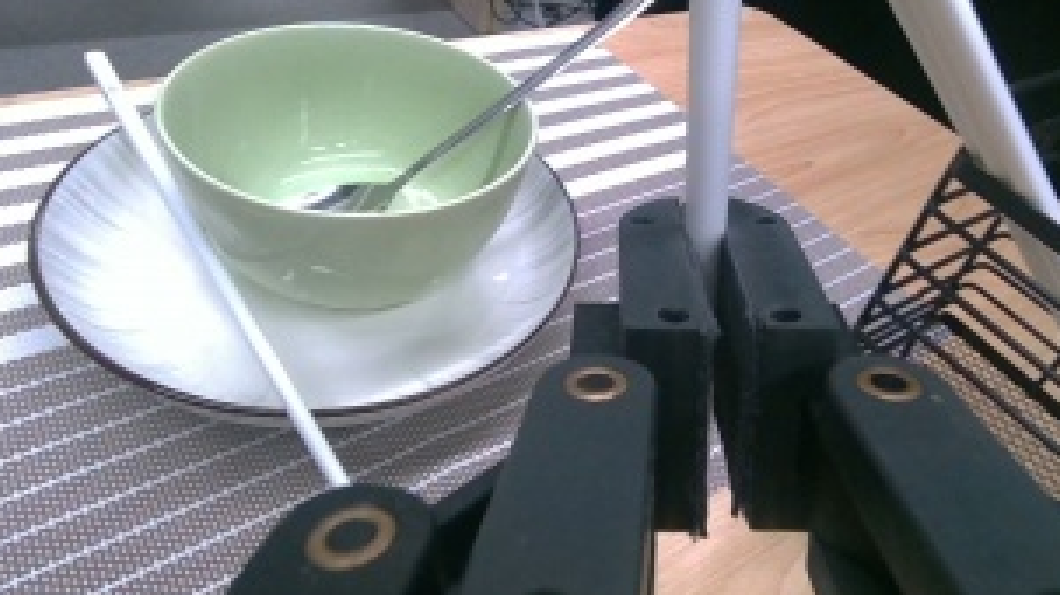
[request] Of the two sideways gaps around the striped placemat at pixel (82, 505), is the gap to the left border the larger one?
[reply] no
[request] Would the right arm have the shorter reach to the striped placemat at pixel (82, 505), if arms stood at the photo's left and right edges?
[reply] no
